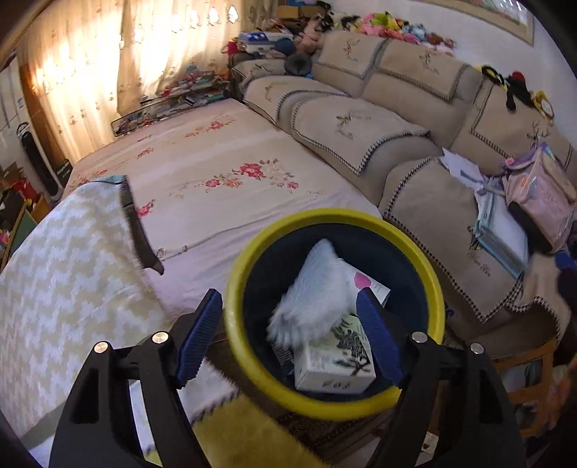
So how far away from us is the spot at (x=269, y=381) in this picture?
Answer:
About 15.3 cm.
I'd like the distance from the camera to the spot at (x=203, y=144).
Answer:
About 128.5 cm.
Which is nearer to us in this shot, the spot at (x=330, y=131) or the spot at (x=171, y=90)?
Answer:
The spot at (x=330, y=131).
What's the distance between the spot at (x=203, y=144) and the spot at (x=171, y=90)?
Answer:
About 112.8 cm.
For my depth test, please say which of the spot at (x=186, y=246) and the spot at (x=225, y=71) is the farther object.
Answer:
The spot at (x=225, y=71).
Need depth of the spot at (x=437, y=179) from the camera.
Answer:
About 64.9 cm.
